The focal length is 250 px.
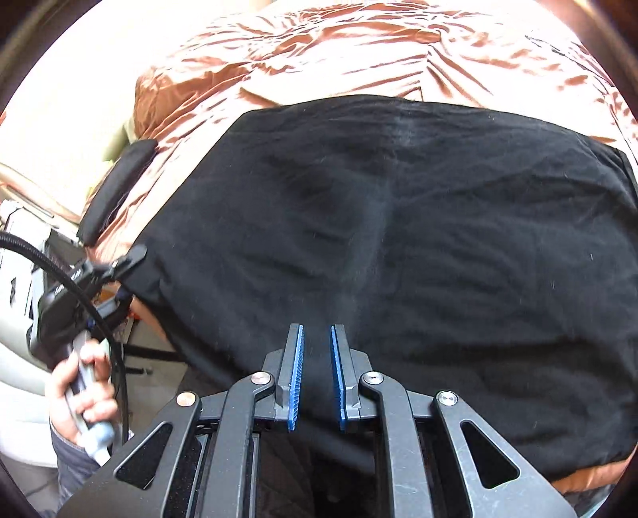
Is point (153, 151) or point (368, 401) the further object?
point (153, 151)

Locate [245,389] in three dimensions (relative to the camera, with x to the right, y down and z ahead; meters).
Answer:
(-0.022, 0.036, 0.071)

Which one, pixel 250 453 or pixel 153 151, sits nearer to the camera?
pixel 250 453

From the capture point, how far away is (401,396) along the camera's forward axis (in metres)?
0.067

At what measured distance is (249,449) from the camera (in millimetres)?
50

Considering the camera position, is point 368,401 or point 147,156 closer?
point 368,401

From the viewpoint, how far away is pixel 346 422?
0.066 metres

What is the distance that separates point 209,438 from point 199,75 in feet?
2.539

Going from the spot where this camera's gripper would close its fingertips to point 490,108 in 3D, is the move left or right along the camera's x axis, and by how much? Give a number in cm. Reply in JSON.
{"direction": "right", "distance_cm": 19.8}

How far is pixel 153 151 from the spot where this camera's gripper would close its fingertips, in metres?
0.643

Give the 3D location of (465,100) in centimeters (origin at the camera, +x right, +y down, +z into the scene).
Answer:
(18.0, -20.7, 20.8)

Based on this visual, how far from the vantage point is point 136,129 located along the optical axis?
553 mm

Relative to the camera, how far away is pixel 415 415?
0.062 m

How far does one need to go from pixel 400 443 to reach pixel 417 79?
39.5cm

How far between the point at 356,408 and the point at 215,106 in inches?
24.07

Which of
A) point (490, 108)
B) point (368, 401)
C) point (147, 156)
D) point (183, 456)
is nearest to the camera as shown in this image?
point (183, 456)

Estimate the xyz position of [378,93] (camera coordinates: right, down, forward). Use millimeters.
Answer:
(83, -235, 262)

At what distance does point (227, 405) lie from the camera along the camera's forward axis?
0.206 ft

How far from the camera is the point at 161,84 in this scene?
1.527 feet

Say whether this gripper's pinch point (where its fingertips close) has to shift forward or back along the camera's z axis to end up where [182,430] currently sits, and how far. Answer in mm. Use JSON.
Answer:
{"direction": "back", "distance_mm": 79}

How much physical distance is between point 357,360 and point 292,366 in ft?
0.083

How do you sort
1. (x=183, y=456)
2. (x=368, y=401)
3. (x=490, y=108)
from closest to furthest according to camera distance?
1. (x=183, y=456)
2. (x=368, y=401)
3. (x=490, y=108)

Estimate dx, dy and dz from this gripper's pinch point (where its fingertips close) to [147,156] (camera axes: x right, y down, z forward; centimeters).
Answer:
(-42.3, -33.1, 35.6)

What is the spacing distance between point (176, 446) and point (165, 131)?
698 mm

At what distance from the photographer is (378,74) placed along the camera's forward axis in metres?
0.284

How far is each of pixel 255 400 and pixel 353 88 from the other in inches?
14.77

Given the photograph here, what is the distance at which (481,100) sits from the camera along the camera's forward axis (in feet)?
0.650
